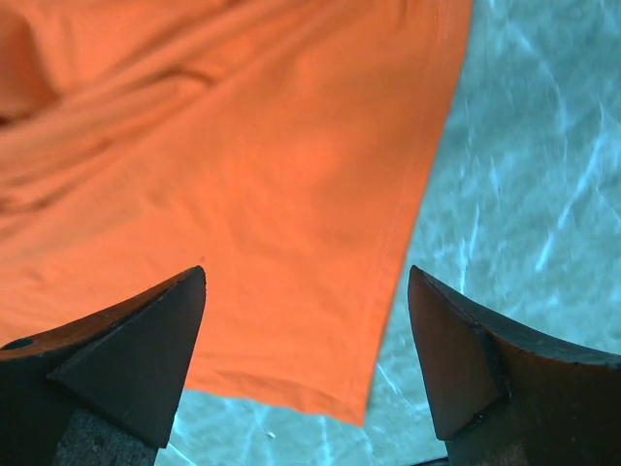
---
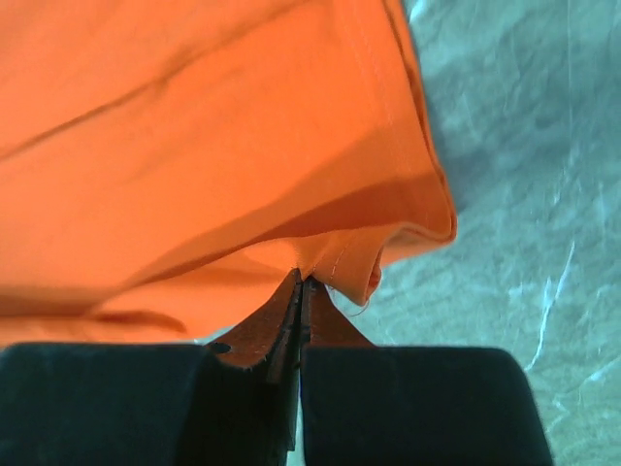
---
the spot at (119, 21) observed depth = 7.3 in
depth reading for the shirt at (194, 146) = 8.1 in
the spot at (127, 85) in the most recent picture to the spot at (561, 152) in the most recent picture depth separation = 1.7 in
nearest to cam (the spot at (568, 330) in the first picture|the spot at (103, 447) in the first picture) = The spot at (103, 447) in the first picture
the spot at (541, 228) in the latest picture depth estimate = 6.8 in
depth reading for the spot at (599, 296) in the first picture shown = 9.2 in
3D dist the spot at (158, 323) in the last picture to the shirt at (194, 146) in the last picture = 5.4 in
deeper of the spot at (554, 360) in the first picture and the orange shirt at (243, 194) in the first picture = The orange shirt at (243, 194) in the first picture
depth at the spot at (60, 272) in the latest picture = 11.5 in
